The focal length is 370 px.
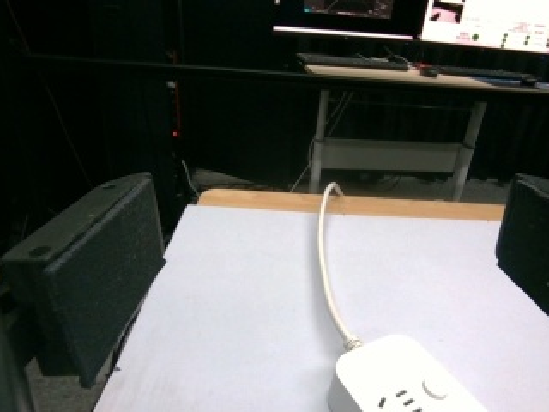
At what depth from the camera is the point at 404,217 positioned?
1.659 ft

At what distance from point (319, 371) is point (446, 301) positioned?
0.159 metres

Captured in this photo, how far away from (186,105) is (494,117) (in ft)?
6.574

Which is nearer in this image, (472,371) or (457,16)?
(472,371)

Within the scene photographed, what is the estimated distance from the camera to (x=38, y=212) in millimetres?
1248

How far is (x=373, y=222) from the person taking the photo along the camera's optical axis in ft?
1.600

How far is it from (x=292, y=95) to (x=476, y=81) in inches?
37.79

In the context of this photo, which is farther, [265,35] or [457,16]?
[265,35]

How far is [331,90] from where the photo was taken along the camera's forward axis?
1.142 m

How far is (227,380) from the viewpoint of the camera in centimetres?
26.2

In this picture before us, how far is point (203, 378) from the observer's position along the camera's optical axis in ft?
0.860

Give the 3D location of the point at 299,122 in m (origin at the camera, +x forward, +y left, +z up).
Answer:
(2.162, -0.148, 0.484)

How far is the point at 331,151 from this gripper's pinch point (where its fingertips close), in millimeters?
1792

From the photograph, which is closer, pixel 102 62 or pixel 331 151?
pixel 102 62

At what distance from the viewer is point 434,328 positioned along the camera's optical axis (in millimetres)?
315

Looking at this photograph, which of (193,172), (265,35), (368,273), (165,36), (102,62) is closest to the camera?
(368,273)

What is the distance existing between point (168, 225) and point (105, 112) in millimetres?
531

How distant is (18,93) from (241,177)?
4.118 feet

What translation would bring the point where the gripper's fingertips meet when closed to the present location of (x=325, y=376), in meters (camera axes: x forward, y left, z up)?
(0.157, -0.019, -0.122)

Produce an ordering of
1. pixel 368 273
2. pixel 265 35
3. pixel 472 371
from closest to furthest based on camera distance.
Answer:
pixel 472 371, pixel 368 273, pixel 265 35

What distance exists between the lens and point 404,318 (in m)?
0.327

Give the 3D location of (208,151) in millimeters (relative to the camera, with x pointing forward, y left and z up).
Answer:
(2192, 378, 313)

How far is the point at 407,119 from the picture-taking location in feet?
7.472

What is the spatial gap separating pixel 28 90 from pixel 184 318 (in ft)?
3.729

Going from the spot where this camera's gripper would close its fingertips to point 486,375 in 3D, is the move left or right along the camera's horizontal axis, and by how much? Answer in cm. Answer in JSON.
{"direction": "right", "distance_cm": 14.5}

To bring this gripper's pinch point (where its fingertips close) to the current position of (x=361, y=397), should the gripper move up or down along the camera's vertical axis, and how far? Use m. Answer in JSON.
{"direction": "down", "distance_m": 0.112}

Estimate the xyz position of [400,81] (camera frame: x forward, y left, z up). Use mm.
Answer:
(1194, -415, 409)
